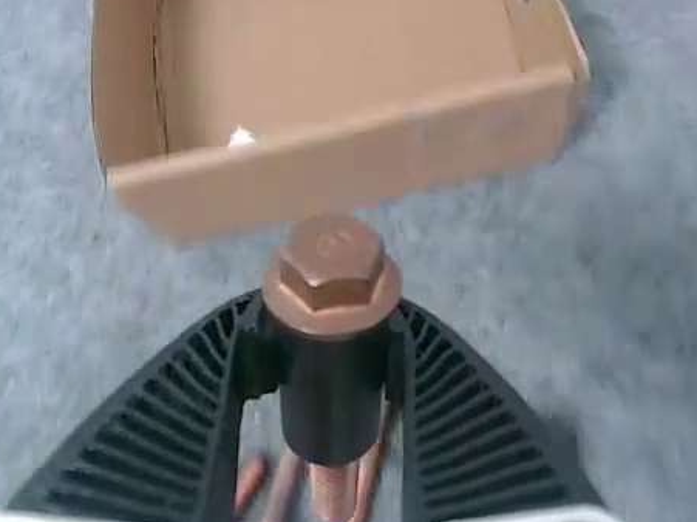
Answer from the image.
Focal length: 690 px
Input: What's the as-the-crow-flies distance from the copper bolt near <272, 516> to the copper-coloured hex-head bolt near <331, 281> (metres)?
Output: 0.192 m
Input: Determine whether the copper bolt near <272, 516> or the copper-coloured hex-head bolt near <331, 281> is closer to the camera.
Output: the copper-coloured hex-head bolt
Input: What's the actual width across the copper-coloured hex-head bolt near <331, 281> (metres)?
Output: 0.020 m
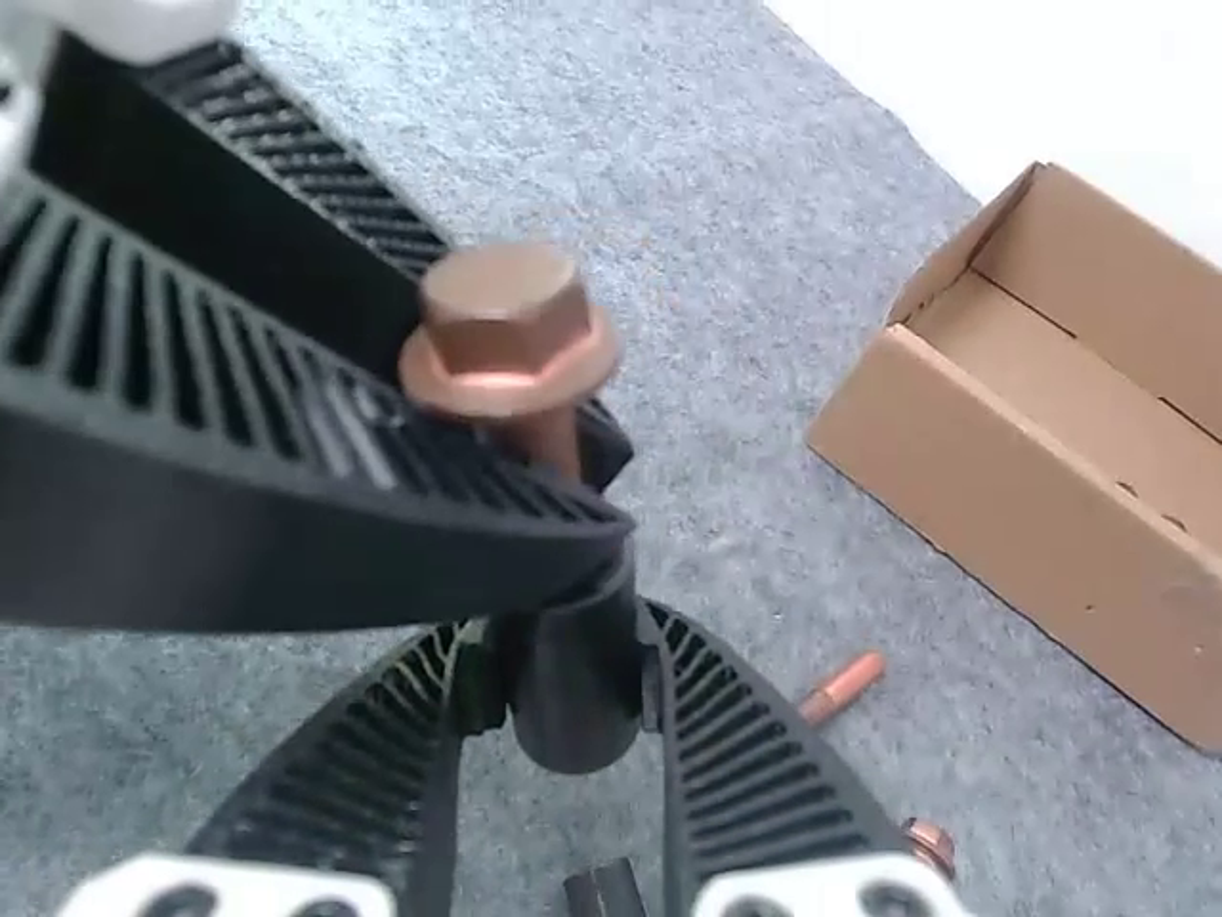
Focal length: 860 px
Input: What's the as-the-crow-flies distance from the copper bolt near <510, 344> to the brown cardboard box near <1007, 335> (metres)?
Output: 0.405 m
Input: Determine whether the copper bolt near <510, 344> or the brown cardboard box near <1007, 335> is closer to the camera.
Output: the copper bolt
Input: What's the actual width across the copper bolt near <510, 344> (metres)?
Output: 0.018 m
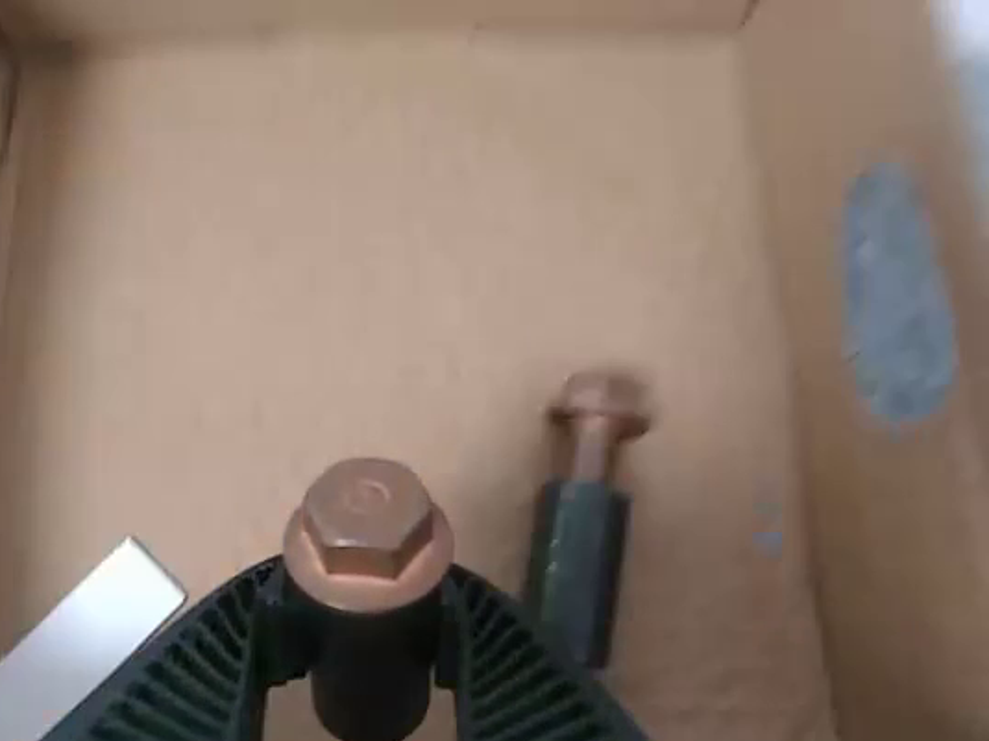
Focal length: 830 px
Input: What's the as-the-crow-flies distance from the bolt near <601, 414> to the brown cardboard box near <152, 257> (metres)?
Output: 0.113 m
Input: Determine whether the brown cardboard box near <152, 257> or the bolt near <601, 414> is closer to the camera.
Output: the bolt
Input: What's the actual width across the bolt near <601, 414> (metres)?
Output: 0.020 m
